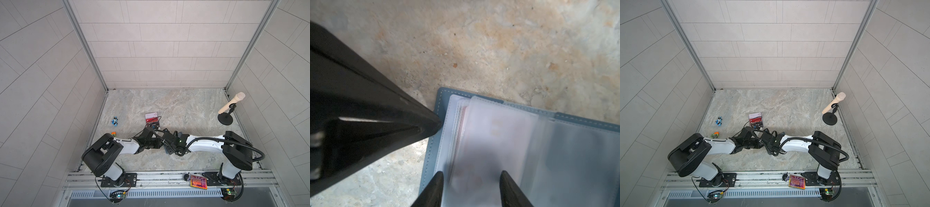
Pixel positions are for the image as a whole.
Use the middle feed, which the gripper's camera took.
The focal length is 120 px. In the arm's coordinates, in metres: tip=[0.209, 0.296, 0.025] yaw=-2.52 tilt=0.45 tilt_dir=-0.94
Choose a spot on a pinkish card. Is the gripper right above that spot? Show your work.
Pinkish card: pixel (498, 129)
Going straight down, the gripper lands at: (467, 177)
Error right in the image ≈ 0.025 m
Error up in the image ≈ 0.036 m
Image right, in the arm's axes = (cos(yaw), sin(yaw)) = (cos(-2.52), sin(-2.52)) = (-0.813, -0.582)
Image up, in the arm's axes = (-sin(yaw), cos(yaw)) = (0.582, -0.813)
Move = error right × image right + error up × image up = 0.025 × (-0.813, -0.582) + 0.036 × (0.582, -0.813) = (0.001, -0.044) m
New position = tip + move = (0.209, 0.296) + (0.001, -0.044) = (0.210, 0.252) m
Distance to move = √(0.001² + (-0.044)²) = 0.044 m
Lined up (within 0.02 m)? 0.044 ≥ 0.02, so no
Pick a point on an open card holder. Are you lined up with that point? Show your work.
Open card holder: pixel (438, 100)
Going straight down, the gripper lands at: (467, 177)
Error right in the image ≈ -0.026 m
Error up in the image ≈ 0.059 m
Image right, in the arm's axes = (cos(yaw), sin(yaw)) = (cos(-2.52), sin(-2.52)) = (-0.813, -0.582)
Image up, in the arm's axes = (-sin(yaw), cos(yaw)) = (0.582, -0.813)
Move = error right × image right + error up × image up = -0.026 × (-0.813, -0.582) + 0.059 × (0.582, -0.813) = (0.055, -0.033) m
New position = tip + move = (0.209, 0.296) + (0.055, -0.033) = (0.264, 0.263) m
Distance to move = √(0.055² + (-0.033)²) = 0.064 m
Lined up (within 0.02 m)? 0.064 ≥ 0.02, so no
